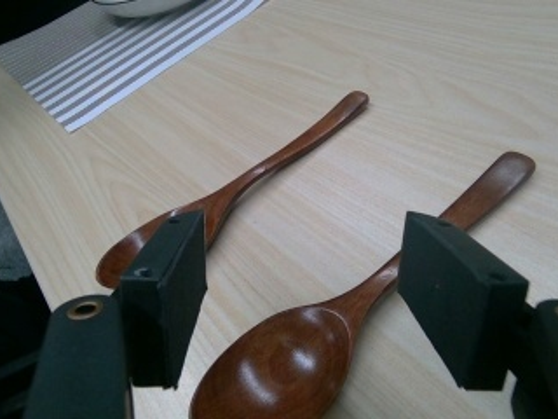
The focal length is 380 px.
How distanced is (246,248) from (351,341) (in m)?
0.07

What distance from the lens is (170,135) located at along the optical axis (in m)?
0.27

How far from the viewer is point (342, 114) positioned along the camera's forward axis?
0.765 ft

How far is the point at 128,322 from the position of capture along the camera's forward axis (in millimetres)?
69

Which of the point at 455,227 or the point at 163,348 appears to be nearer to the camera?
the point at 163,348

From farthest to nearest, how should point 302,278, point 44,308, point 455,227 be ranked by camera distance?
point 44,308
point 302,278
point 455,227

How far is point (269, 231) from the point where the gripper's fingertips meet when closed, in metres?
0.09

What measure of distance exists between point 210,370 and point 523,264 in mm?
132

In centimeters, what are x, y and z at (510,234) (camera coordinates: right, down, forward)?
(9.9, 1.1, 16.5)

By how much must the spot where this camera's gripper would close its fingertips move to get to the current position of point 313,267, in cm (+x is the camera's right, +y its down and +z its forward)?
(1.1, 2.1, 6.4)

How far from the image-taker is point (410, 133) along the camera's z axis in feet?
0.71

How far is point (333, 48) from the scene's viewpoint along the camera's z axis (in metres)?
0.29

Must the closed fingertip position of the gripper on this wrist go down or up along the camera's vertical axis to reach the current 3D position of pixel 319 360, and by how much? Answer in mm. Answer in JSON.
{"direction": "down", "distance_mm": 50}

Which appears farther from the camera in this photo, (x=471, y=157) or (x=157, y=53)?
(x=157, y=53)

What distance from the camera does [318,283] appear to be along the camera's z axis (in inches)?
6.74

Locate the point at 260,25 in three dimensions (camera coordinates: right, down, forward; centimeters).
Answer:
(-1.7, -17.0, 34.9)

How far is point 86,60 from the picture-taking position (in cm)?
40.0

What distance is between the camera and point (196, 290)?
0.09 metres

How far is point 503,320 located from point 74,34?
55.0cm

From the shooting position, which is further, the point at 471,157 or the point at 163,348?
the point at 471,157

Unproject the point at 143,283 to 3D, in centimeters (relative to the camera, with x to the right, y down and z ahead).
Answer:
(-2.4, 1.3, 6.7)

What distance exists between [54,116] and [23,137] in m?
0.03

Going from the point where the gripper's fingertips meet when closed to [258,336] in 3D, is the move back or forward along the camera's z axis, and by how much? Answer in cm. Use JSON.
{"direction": "forward", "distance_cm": 4.0}

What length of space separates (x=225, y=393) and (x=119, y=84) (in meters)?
0.30

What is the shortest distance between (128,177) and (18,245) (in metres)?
1.24

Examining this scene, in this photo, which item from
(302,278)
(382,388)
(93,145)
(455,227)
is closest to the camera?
(455,227)

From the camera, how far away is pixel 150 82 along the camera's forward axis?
331mm
